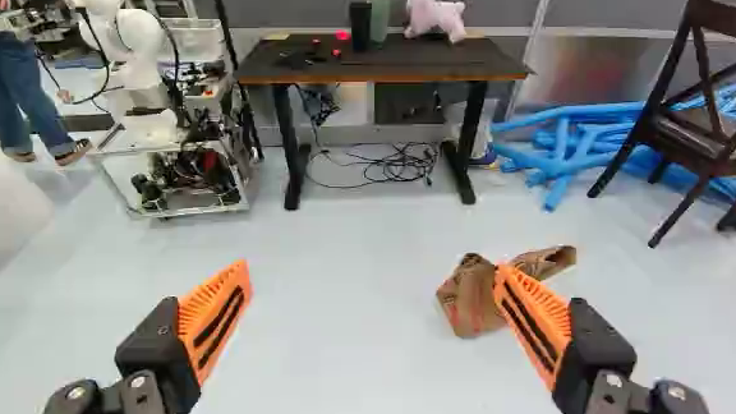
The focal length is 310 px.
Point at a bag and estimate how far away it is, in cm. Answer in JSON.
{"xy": [469, 298], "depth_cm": 92.5}
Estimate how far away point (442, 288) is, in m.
1.081
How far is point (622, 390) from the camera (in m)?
0.102
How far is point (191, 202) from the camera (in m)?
1.403
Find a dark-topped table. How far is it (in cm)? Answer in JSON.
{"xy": [497, 63], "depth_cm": 115.7}
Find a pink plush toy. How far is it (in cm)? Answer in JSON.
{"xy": [436, 14], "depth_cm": 132.7}
